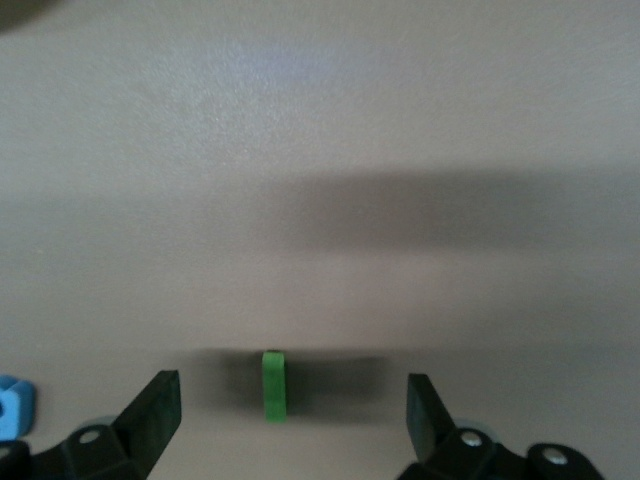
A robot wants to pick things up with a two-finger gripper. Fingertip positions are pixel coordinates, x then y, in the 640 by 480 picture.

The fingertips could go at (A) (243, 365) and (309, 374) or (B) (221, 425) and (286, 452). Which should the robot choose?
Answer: A

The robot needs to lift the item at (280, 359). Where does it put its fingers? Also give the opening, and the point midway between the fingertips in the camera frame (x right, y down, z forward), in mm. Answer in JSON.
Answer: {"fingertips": [[240, 381], [312, 384]], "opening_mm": 31, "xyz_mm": [-20, 61, 167]}

